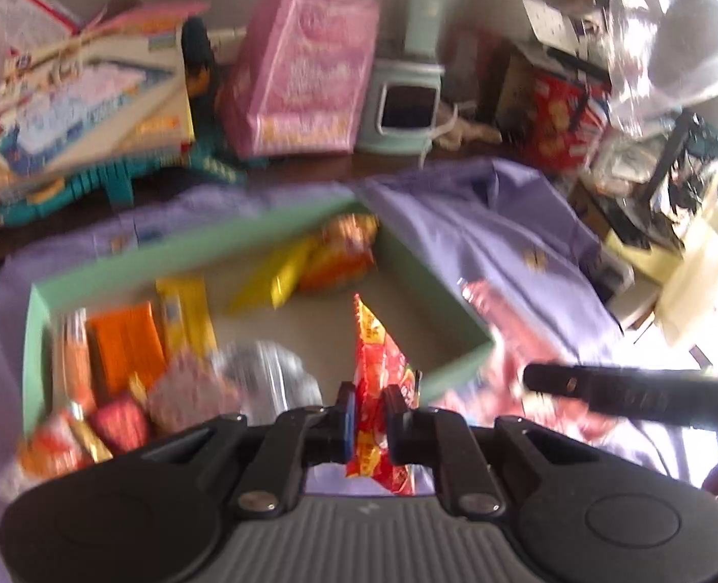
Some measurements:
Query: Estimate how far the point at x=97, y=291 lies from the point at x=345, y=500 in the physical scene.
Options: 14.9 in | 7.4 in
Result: 14.9 in
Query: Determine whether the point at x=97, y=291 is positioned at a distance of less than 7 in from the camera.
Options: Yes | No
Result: No
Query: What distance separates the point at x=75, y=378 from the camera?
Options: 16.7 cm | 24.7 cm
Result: 24.7 cm
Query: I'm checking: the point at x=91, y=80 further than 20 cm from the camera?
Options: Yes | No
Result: Yes
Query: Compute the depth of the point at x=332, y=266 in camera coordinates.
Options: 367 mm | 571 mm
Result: 367 mm
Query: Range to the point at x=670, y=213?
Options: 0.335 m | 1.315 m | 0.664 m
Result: 0.664 m
